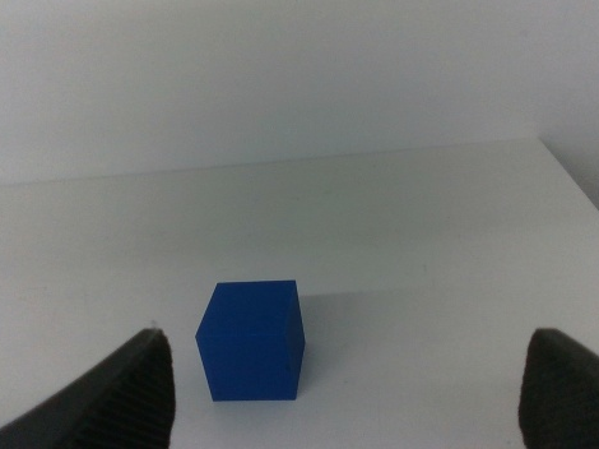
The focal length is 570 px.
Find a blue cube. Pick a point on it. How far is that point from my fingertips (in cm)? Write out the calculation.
Where the fingertips would meet: at (344, 377), depth ~ 11.9 cm
Blue cube: at (250, 339), depth ~ 30.8 cm
Ahead = object depth - fingertip depth = 30.8 - 11.9 = 18.9 cm
Right of the fingertips ~ -3.9 cm
Down from the fingertips ~ 3.1 cm
Total distance = sqrt(ahead**2 + right**2 + down**2) = sqrt(18.9**2 + (-3.9)**2 + 3.1**2) = 19.5 cm
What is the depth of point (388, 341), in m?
0.368
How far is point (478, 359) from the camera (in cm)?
34.6
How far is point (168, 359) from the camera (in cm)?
11.6
